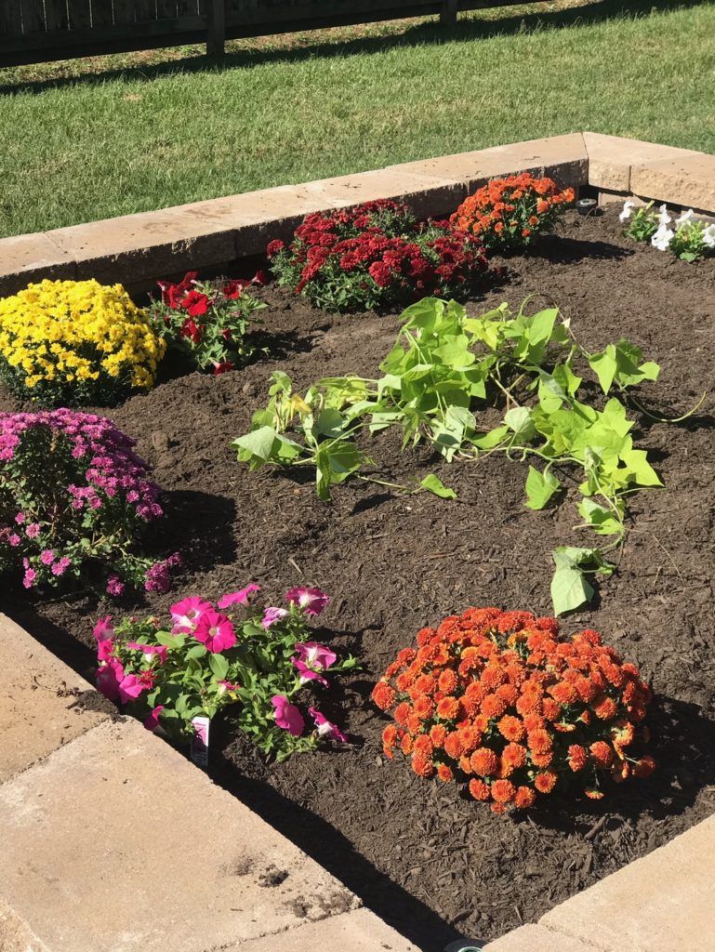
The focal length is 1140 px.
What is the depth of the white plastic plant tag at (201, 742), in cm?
260.0
